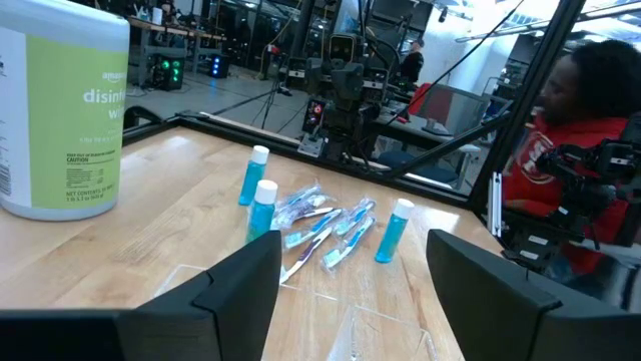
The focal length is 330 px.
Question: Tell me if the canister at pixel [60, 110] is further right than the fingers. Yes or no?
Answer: No.

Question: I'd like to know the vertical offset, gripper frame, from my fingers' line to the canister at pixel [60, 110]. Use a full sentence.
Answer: The vertical component of the canister at pixel [60, 110]'s offset from the gripper axis, in the wrist image, is 1.7 cm up.

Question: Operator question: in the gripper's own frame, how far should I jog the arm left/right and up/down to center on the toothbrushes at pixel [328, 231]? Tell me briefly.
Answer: Go 0.4 cm left and 17.7 cm down.

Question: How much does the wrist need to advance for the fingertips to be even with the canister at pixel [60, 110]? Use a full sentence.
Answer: The along-axis distance from the fingertips to the canister at pixel [60, 110] works out to 21.0 cm.

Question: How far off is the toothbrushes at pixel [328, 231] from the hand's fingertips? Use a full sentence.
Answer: The gap between the jaw tips and the toothbrushes at pixel [328, 231] is about 38.0 cm.

